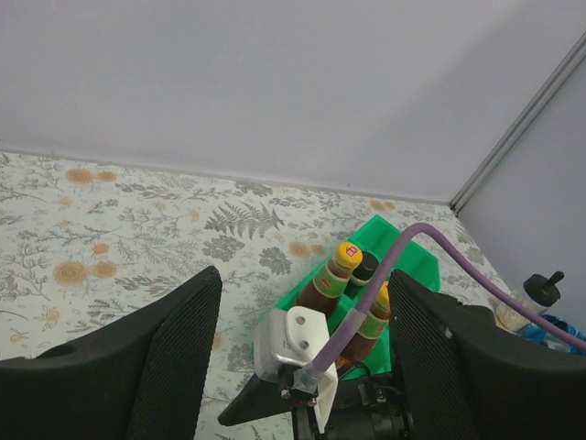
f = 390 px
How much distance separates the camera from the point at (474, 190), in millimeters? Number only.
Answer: 1041
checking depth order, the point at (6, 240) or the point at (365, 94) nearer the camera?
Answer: point at (6, 240)
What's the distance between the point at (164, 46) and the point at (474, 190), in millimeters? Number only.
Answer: 832
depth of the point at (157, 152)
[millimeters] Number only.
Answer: 745
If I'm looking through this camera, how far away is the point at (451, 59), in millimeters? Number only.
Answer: 760
